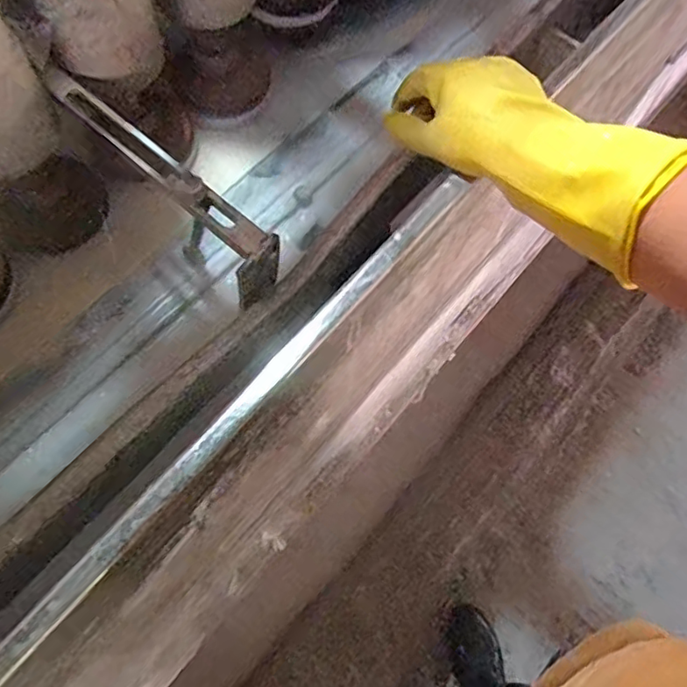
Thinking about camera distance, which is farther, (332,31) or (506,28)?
(506,28)

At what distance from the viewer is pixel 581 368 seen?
4.227ft

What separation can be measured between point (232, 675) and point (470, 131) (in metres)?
0.958

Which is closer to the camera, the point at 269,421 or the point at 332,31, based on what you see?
the point at 269,421

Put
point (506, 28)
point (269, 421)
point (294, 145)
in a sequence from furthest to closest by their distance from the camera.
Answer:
point (506, 28), point (294, 145), point (269, 421)

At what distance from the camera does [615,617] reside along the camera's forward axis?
3.882ft

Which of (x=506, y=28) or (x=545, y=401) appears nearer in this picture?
(x=506, y=28)

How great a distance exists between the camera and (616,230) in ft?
1.173

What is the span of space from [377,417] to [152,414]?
1.345 feet

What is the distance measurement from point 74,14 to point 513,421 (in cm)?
106.6

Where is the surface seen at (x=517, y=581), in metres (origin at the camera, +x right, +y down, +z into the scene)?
(0.357, 0.489, 1.207)

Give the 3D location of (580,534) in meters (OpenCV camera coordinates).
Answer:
(0.497, 0.402, 1.232)

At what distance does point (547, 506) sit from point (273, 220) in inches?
35.16

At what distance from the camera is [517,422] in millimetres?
1262

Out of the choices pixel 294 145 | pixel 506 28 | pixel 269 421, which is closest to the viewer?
pixel 269 421

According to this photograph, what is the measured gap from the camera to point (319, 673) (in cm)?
106.2

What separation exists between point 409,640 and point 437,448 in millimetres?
378

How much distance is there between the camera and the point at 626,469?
1.276 meters

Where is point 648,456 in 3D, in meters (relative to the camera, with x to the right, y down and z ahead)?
(0.666, 0.247, 1.281)

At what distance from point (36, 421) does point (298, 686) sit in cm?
71.6

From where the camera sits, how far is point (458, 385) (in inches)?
50.12

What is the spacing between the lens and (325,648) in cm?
108.4

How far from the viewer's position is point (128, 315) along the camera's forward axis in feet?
2.154
